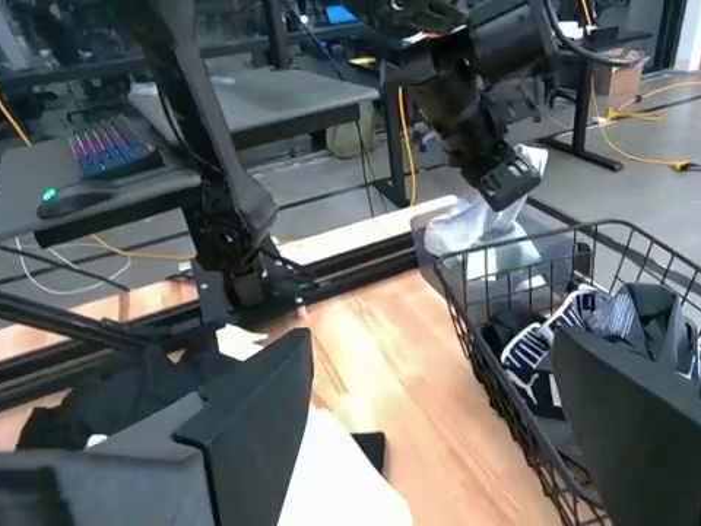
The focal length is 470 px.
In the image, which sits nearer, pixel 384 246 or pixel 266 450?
pixel 266 450

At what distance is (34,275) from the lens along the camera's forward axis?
2687 millimetres

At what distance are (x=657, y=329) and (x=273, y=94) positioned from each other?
3.494 feet

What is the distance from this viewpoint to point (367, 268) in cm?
68.7

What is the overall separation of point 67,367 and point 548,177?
9.679 feet

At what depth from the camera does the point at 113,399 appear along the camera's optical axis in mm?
402

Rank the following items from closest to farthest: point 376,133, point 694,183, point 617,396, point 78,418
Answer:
point 617,396
point 78,418
point 694,183
point 376,133

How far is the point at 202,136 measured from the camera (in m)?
0.514

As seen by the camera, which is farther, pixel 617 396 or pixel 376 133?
pixel 376 133

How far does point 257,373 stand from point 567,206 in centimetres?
283.0

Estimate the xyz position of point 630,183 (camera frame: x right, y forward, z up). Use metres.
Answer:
(1.716, 2.729, 0.489)

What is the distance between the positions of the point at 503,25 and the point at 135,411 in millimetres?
429

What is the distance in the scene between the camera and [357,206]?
2.911 metres

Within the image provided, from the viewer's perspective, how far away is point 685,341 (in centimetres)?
33.4

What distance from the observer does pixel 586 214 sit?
2.483 metres

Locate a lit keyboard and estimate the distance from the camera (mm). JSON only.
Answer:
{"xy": [102, 146], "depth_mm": 1121}

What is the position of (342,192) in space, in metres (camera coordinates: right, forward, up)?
(-0.044, 3.104, 0.463)

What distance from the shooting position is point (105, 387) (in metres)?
0.416
